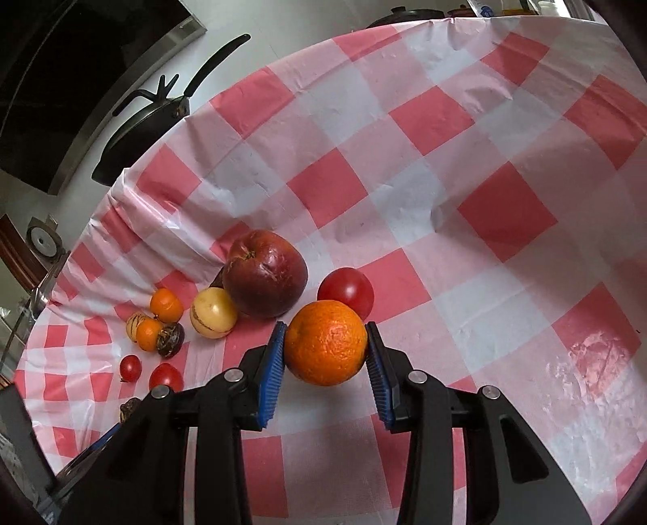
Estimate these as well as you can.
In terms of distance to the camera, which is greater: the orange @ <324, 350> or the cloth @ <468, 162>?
The cloth, it's more distant.
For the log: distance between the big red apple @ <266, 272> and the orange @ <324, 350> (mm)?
Just about 89 millimetres.
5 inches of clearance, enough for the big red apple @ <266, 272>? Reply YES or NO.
YES
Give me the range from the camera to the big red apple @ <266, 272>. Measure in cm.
About 17.0 centimetres.
